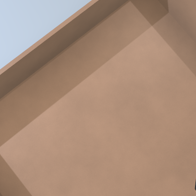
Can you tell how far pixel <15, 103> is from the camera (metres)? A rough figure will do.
That's 0.23 metres.
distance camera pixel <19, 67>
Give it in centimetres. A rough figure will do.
Roughly 20 centimetres from the viewpoint.
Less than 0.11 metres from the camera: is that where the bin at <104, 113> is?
no
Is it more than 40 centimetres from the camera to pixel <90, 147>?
no
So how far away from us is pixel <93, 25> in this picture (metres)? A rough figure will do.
Roughly 0.25 metres.
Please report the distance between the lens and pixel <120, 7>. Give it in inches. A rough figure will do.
It's about 10 inches away.
